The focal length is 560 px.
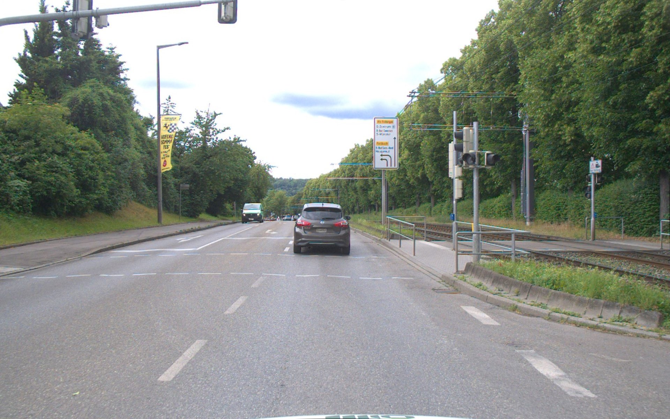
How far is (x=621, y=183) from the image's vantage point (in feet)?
83.5

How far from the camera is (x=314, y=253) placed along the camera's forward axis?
58.9 ft

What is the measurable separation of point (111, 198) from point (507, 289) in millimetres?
26298

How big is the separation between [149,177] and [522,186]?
27322mm

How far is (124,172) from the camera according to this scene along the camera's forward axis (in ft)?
105

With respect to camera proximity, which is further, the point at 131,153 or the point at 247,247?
the point at 131,153

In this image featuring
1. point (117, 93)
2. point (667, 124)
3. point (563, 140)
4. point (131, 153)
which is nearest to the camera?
point (667, 124)

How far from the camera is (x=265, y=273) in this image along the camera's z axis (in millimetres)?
12280

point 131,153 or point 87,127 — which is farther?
point 131,153

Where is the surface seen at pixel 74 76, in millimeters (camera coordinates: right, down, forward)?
(-15648, -7251, 33150)

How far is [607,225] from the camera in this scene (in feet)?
86.4

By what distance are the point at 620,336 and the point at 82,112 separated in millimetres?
30111

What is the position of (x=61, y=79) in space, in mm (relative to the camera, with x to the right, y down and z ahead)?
(-15606, -6743, 31536)

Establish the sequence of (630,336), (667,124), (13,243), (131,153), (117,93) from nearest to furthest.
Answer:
(630,336)
(13,243)
(667,124)
(131,153)
(117,93)

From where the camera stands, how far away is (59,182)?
75.4ft

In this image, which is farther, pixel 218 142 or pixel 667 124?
pixel 218 142

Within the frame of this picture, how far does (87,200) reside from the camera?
25096 mm

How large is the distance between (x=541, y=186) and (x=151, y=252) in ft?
89.2

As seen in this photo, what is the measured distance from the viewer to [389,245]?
66.9 feet

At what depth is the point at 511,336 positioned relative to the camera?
696cm

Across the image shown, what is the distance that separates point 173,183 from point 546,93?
28.9m

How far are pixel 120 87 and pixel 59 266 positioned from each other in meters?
28.7

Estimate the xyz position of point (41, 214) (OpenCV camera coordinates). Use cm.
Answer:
(-1254, 34, 2358)
